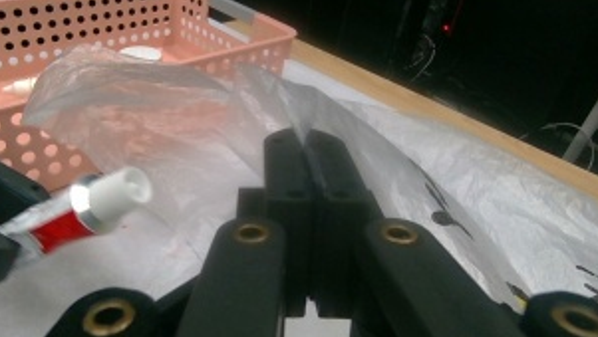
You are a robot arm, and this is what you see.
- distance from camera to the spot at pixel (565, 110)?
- Estimated at 1.561 m.
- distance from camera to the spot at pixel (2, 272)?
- Estimated at 0.140 m.
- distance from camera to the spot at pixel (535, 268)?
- Estimated at 0.297 m.
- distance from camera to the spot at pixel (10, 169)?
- Estimated at 0.170 m.
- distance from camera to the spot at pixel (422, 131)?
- Estimated at 0.417 m.
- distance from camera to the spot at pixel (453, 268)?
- Estimated at 0.065 m.
